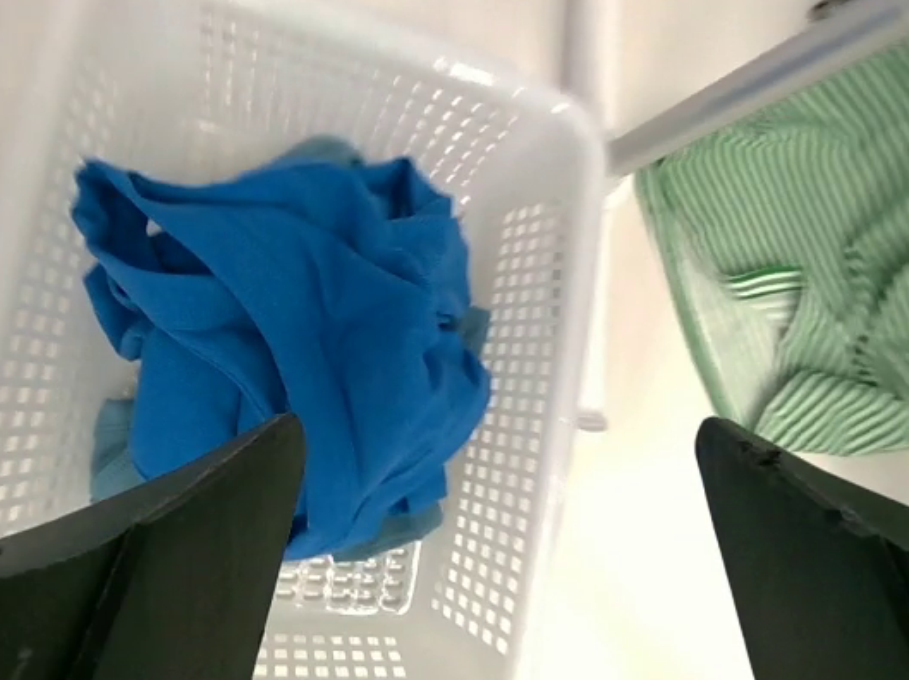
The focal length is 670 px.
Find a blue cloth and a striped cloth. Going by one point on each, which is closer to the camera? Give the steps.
Blue cloth: at (296, 287), depth ≈ 30.5 cm
Striped cloth: at (858, 239), depth ≈ 55.7 cm
Comparison: 30.5 < 55.7
Closer: blue cloth
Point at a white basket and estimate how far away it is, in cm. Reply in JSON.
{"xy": [186, 76], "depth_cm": 34.4}
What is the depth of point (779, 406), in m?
0.525
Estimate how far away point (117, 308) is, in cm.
31.1
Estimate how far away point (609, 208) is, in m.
0.485
